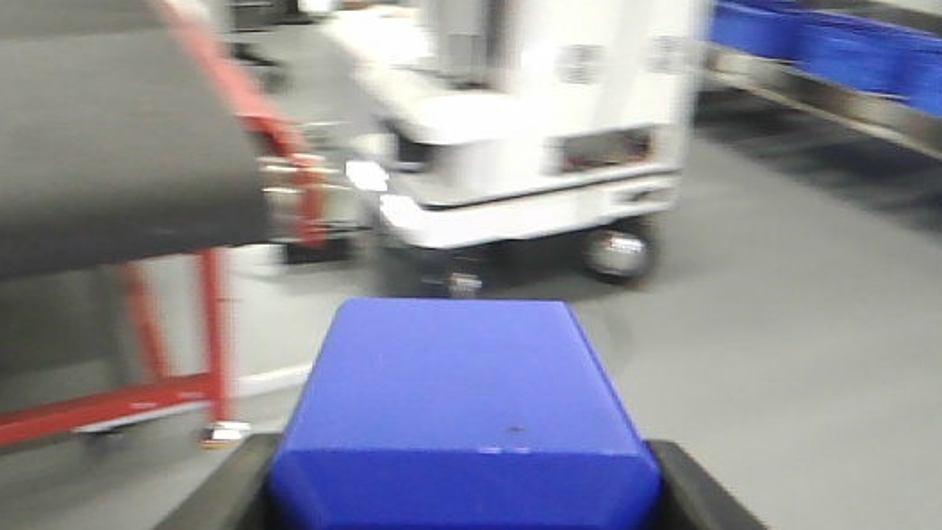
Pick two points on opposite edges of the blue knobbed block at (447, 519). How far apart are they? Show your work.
True size ≈ 4.3 cm
Edges: (277, 519), (650, 519)
Apparent size = 650 - 277 = 373 px
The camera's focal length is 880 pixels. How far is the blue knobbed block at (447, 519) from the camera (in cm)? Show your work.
Distance = focal length * true size / apparent size = 880 * 4.3 / 373 = 10.1 cm
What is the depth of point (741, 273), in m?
2.43
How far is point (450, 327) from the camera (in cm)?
15.0
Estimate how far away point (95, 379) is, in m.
1.81
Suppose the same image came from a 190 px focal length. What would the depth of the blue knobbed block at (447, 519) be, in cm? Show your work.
Distance = focal length * true size / apparent size = 190 * 4.3 / 373 = 2.2 cm
